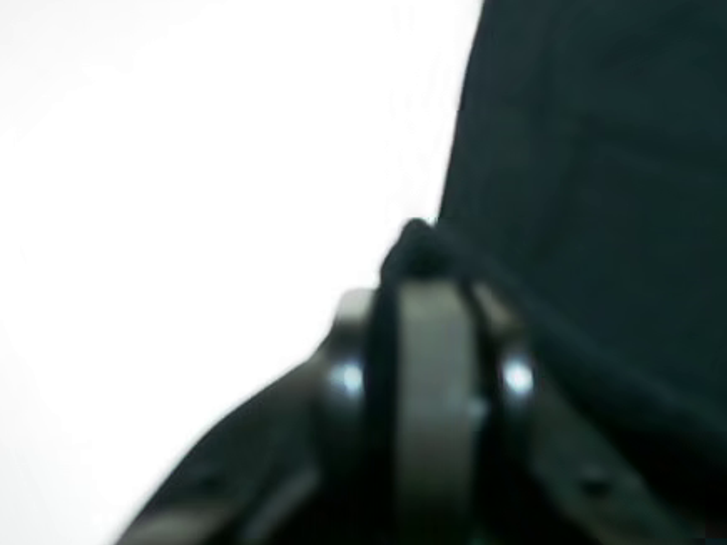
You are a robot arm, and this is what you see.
Between pixel (582, 525) and pixel (251, 209), the one lying at greater depth is pixel (251, 209).
From the viewpoint of this photo, pixel (194, 261) is 9.1 in away.
Given pixel (196, 97) and pixel (196, 397), the farther one from the lens is pixel (196, 97).
The straight-line distance between pixel (184, 114) and pixel (196, 97) is 0.3 in.
Straight-line distance, pixel (196, 397) to pixel (582, 525): 5.6 in.
The camera depth at pixel (184, 114) is 10.2 in.
The distance between the lens and pixel (184, 249) is 9.2 in.
